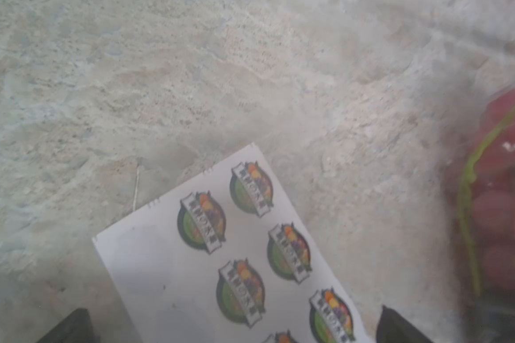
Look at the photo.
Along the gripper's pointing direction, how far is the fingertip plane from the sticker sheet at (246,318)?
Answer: 9 millimetres
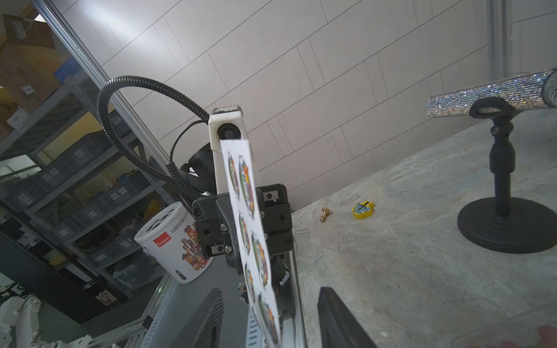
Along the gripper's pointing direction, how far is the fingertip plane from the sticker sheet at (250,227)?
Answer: 12 millimetres
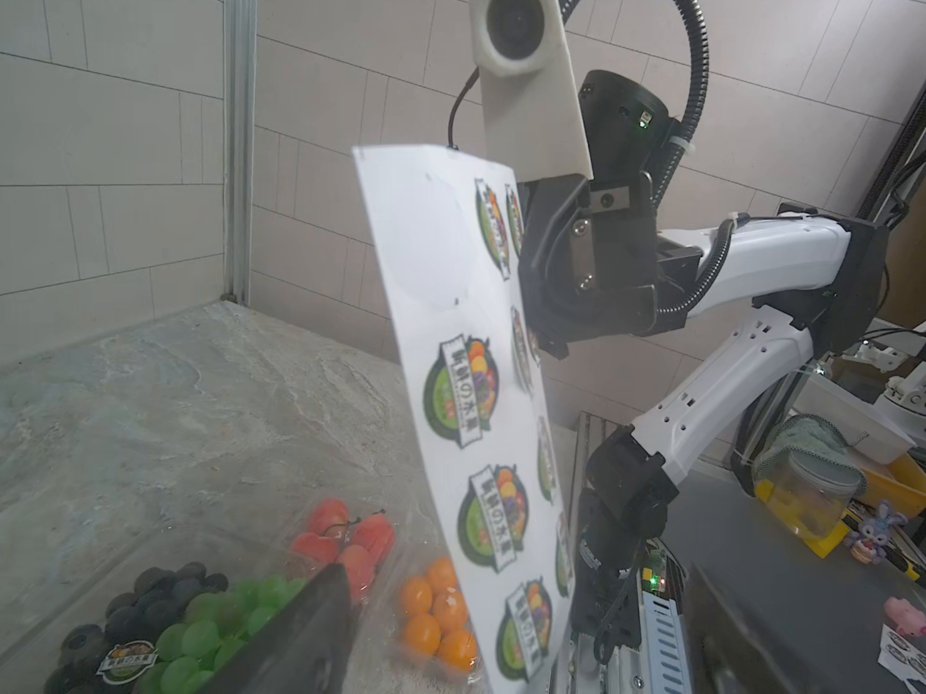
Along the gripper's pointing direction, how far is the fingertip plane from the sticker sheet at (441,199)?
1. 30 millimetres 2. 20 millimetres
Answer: 1
